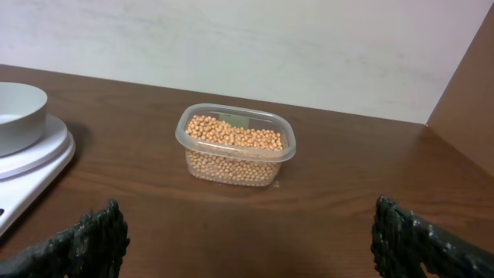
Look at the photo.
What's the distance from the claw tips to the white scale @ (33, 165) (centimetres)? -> 29.7 centimetres
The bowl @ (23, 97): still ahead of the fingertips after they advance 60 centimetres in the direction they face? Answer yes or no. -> No
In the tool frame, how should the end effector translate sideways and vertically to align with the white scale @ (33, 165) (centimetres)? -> Left 23.6 centimetres, down 7.2 centimetres
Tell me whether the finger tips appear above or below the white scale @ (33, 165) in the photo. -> Below
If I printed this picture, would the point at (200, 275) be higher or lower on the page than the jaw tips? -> Lower
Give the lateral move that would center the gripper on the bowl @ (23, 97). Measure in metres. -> Left 0.284 metres
